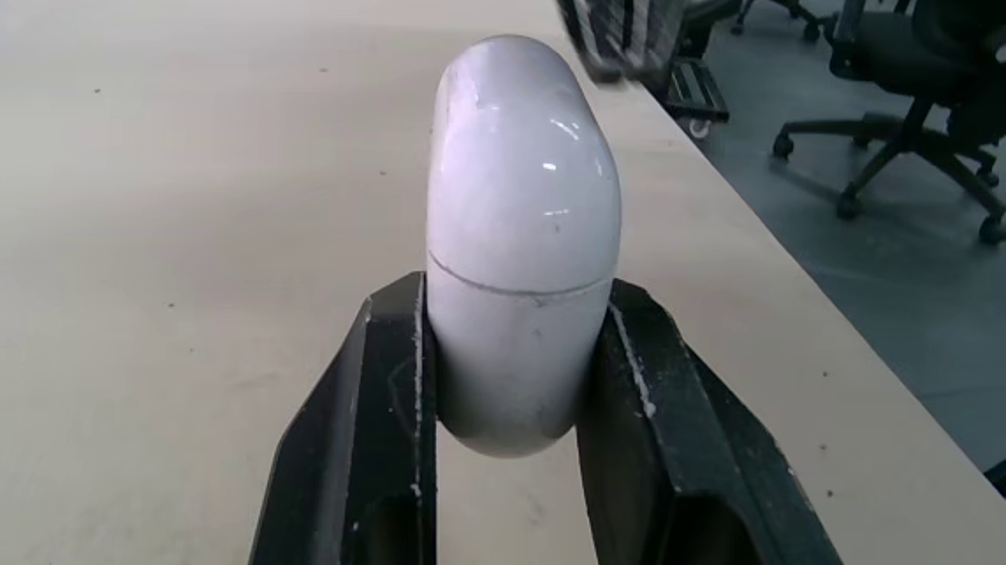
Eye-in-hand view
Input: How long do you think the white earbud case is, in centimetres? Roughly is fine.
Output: 5 centimetres
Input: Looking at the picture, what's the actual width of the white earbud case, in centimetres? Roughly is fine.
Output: 2 centimetres
